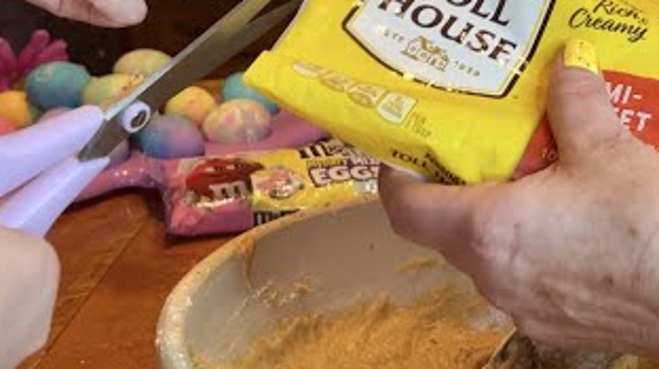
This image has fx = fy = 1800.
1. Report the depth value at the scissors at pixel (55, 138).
27.2 inches
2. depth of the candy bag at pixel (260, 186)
40.4 inches
